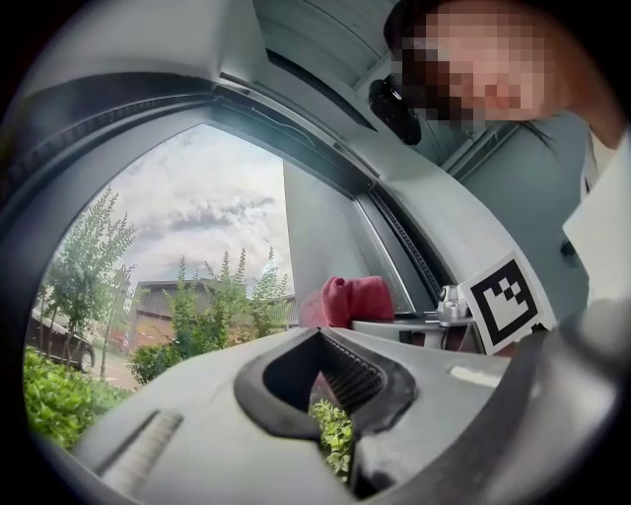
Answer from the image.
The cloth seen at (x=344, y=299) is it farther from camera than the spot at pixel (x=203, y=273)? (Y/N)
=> N
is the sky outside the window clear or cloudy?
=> the sky is cloudy.
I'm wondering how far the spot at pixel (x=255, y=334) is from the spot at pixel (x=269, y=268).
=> approx. 1.0 meters
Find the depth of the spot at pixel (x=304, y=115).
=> approx. 0.4 meters
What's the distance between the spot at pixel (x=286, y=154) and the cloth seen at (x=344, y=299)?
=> approx. 0.5 meters
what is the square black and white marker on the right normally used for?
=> it's normally used to help a camera track position and orientation.
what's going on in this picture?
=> a fisheye view past a grey and black gripper shows a red cloth near a window, a black and white marker, a person leaning in with a blurred face, and greenery, a building and part of a car outside.
